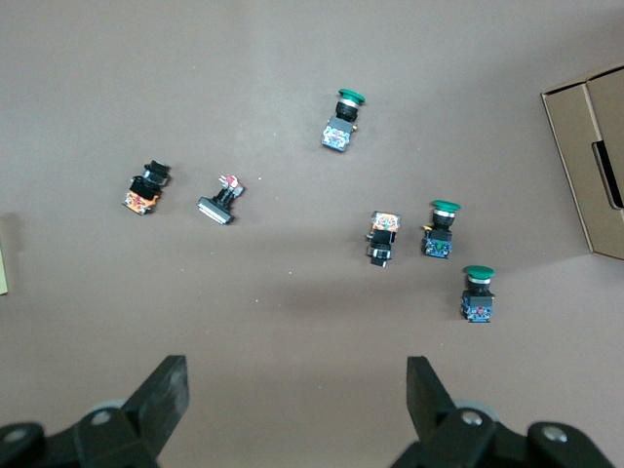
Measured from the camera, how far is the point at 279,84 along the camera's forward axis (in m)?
0.52

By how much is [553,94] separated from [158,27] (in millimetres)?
544

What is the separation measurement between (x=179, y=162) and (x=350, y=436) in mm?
499

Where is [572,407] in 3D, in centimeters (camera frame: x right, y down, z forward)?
(40.3, 26.7, 58.2)

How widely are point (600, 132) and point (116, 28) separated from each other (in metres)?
0.64

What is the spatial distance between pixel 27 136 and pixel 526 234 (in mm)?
736

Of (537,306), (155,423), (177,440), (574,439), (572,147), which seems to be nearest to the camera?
(574,439)

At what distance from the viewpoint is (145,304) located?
22.67 inches

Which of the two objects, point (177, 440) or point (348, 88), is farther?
point (177, 440)

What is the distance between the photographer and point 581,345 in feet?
1.86

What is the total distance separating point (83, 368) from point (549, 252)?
73.7 cm

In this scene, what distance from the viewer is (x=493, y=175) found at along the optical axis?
1.747 feet

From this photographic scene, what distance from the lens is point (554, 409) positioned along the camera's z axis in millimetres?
584

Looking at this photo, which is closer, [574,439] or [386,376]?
[574,439]

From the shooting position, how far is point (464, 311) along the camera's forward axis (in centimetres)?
55.3

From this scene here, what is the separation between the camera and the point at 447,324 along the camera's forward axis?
1.861 feet

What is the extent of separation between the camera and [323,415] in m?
0.60

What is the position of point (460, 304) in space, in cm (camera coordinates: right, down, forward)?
(21.8, 10.3, 56.2)

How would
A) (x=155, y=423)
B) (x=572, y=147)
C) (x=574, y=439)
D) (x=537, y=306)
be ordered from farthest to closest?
(x=537, y=306), (x=572, y=147), (x=155, y=423), (x=574, y=439)

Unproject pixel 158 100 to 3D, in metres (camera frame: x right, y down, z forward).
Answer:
(-0.221, -0.190, 0.530)

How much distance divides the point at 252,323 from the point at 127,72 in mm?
403

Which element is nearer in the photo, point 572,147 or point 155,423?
point 155,423

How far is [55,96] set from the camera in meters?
0.53
